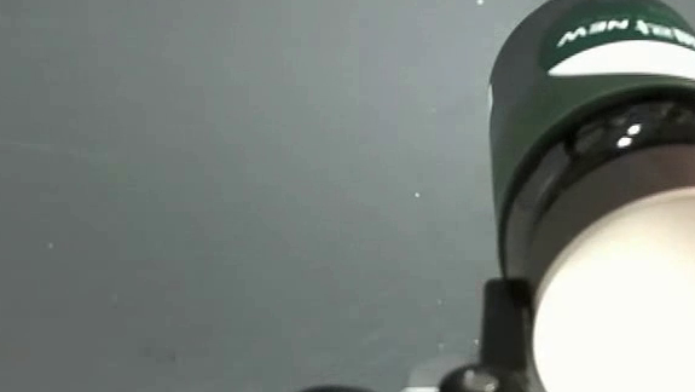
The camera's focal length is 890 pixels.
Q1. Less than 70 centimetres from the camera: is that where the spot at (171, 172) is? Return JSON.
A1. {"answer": true}

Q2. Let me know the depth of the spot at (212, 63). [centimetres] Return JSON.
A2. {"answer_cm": 40}

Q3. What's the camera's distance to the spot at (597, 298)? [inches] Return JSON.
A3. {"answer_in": 6}

